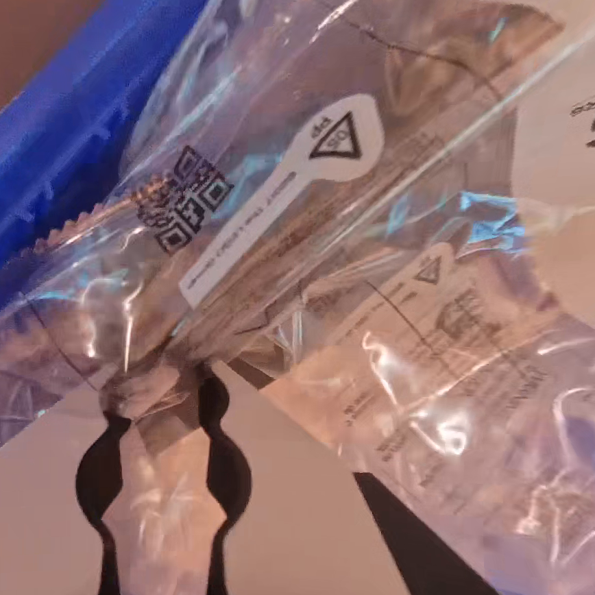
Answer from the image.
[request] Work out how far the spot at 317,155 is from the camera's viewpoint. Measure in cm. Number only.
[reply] 10.4
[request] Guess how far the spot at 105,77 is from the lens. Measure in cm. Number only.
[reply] 9.4
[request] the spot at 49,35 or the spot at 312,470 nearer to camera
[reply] spot at 312,470
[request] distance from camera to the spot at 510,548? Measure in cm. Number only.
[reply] 17.2
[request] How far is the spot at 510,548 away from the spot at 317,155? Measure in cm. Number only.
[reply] 13.4
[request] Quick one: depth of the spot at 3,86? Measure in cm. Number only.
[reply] 17.5
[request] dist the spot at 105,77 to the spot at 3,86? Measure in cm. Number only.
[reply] 10.7
